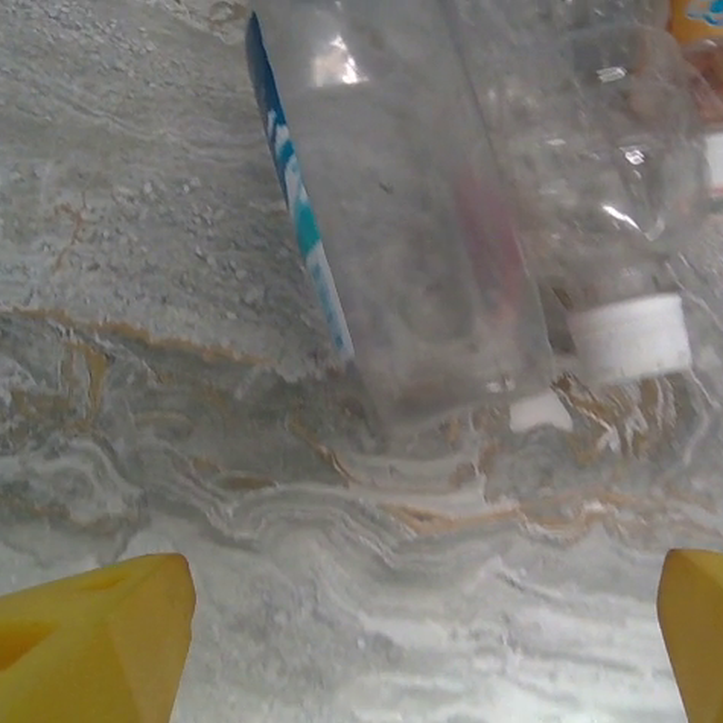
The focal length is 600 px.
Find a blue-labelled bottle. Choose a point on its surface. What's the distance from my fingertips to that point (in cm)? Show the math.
Where the fingertips would meet: at (423, 586), depth ≈ 9.3 cm
Blue-labelled bottle: at (372, 121), depth ≈ 14.5 cm
Forward = object depth − fingertip depth = 14.5 − 9.3 = 5.2 cm
Right of the fingertips ≈ -1.2 cm
Down from the fingertips ≈ -9.4 cm
Straight-line distance = √(forward² + right² + down²) = √(5.2² + (-1.2)² + (-9.4)²) = 10.8 cm
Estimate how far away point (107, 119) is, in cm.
18.0
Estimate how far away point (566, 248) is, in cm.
16.1
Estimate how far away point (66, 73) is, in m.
0.18
